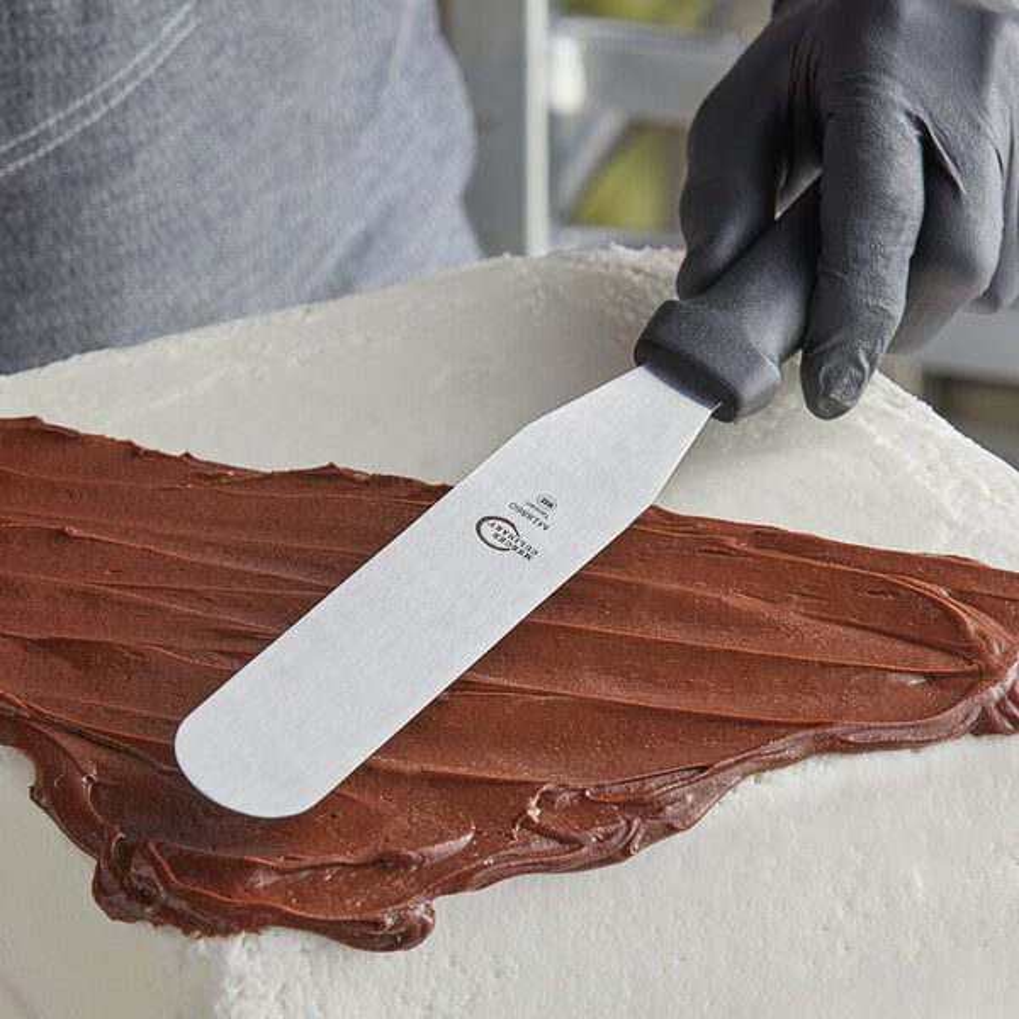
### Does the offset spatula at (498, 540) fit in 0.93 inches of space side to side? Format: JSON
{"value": false}

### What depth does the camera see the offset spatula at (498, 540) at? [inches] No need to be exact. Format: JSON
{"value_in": 24}

